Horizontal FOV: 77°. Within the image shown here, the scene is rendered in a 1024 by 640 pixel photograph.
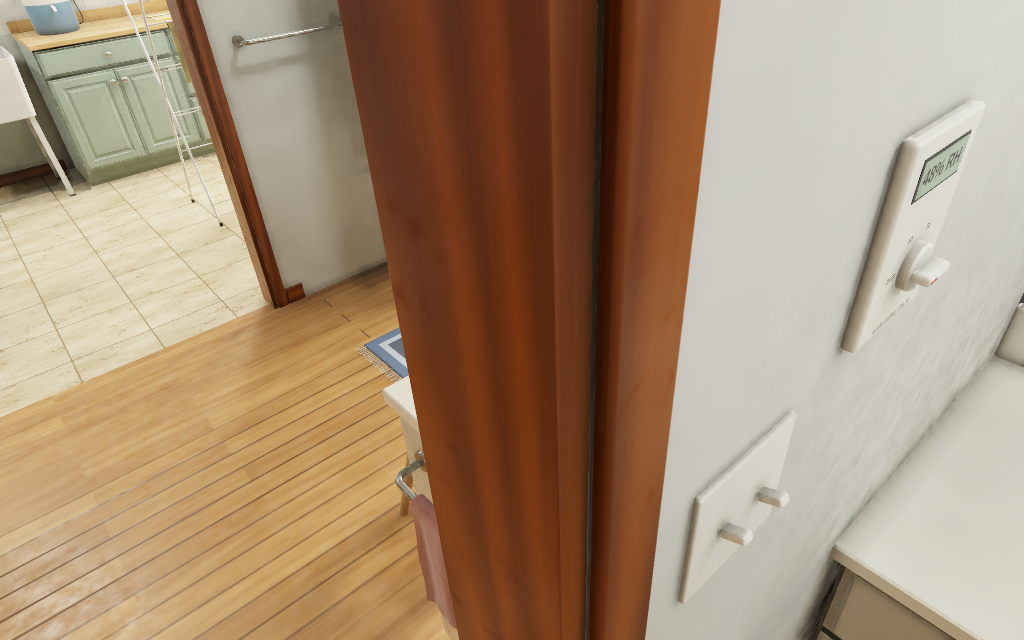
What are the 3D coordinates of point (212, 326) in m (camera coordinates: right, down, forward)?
(-1.328, 0.029, 2.854)

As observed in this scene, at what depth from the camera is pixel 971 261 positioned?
2.200 ft

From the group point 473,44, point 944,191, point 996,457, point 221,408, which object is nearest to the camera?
point 473,44

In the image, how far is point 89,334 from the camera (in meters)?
2.856

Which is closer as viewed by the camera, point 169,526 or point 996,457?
point 996,457

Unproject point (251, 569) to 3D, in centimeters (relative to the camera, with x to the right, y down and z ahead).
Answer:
(-74.0, 70.8, 182.8)

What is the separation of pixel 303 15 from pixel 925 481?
8.370 feet

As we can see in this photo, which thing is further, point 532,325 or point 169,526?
point 169,526

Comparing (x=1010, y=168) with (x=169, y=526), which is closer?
(x=1010, y=168)

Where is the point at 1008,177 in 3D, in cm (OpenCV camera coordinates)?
(48.2, -13.8, 62.5)

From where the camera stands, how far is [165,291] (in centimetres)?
312.7

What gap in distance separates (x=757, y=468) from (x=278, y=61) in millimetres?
2582

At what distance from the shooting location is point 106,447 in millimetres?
2265

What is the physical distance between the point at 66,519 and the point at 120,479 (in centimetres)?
18.2

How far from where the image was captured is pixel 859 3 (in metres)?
0.288

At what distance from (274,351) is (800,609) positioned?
2295 millimetres

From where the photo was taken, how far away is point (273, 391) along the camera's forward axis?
246.5 centimetres

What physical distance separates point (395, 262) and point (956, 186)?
46.6 centimetres

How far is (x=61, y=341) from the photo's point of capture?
2824 millimetres

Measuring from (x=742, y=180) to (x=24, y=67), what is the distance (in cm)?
537.9

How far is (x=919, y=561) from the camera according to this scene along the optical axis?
0.784 m

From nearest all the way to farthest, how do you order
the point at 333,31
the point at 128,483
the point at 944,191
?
the point at 944,191 → the point at 128,483 → the point at 333,31

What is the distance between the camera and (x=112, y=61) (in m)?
4.034
